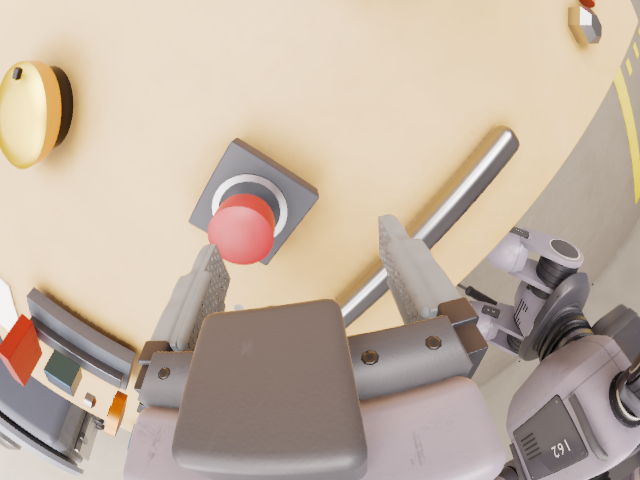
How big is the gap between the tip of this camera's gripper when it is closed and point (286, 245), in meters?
0.14

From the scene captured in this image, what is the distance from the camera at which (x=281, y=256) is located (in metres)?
0.30

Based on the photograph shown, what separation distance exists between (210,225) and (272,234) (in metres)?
0.05

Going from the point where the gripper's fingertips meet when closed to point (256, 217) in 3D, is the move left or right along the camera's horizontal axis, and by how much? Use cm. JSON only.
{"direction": "left", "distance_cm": 3.2}

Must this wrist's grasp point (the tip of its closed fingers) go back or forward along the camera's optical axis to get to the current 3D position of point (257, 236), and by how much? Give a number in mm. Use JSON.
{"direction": "forward", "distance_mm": 29}

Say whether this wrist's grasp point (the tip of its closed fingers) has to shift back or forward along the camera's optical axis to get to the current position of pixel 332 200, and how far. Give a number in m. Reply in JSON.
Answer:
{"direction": "forward", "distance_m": 0.111}

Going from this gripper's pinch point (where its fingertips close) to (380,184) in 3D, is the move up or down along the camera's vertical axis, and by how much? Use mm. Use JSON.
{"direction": "up", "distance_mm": 62}

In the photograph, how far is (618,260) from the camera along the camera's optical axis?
60.41 inches

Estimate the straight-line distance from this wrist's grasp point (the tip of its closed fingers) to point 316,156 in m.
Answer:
0.12

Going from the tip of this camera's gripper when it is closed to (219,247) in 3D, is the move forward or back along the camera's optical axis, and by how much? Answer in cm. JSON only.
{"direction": "forward", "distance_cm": 3.1}

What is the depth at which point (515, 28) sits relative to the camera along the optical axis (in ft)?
0.56

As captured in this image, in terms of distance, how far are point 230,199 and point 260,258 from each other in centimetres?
5.0

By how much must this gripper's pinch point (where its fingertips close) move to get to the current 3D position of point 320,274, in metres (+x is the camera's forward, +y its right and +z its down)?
(0.159, 0.013, 0.035)

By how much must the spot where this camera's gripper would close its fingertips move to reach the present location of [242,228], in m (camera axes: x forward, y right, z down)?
(0.025, -0.042, -0.014)

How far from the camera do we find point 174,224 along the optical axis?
0.27 meters

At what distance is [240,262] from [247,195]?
0.05m

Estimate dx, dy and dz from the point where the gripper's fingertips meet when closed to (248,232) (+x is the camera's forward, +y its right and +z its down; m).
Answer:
(0.027, -0.038, -0.011)

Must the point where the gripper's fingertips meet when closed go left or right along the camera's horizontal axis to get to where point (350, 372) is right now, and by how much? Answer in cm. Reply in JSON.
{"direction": "right", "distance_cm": 1.7}

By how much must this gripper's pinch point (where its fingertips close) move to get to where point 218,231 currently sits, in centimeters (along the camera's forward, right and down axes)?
(2.4, -6.0, -1.2)

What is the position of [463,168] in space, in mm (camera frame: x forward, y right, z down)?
(248, 151, -75)
